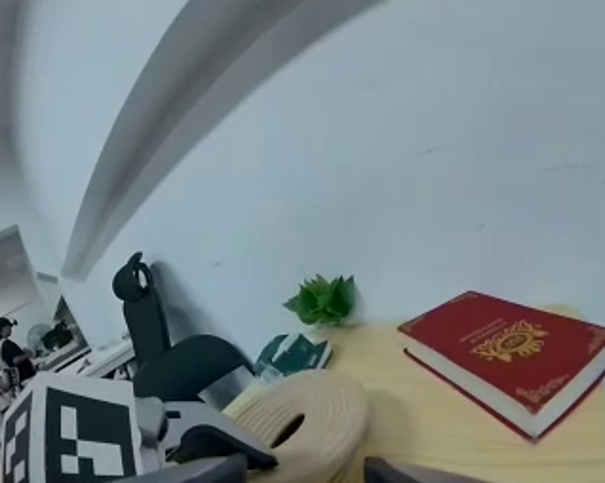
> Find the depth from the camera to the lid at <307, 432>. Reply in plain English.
The range from the camera to the lid at <307, 432> is 267 mm.
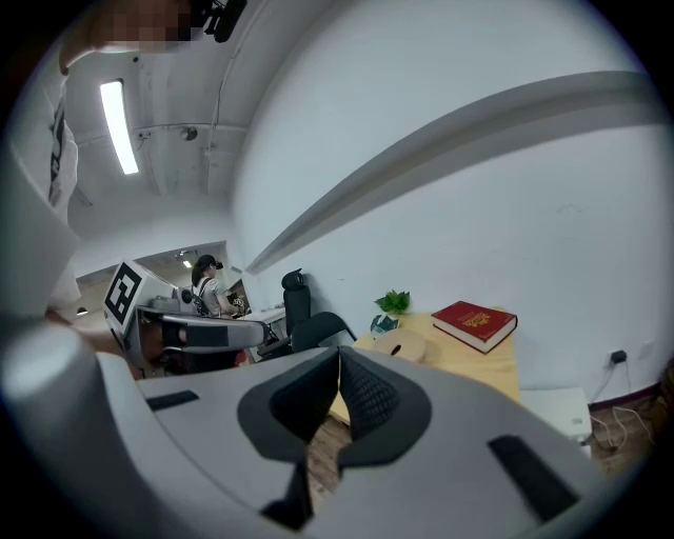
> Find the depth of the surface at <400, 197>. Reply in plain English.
The range from the camera to the surface at <400, 197> is 713 mm.
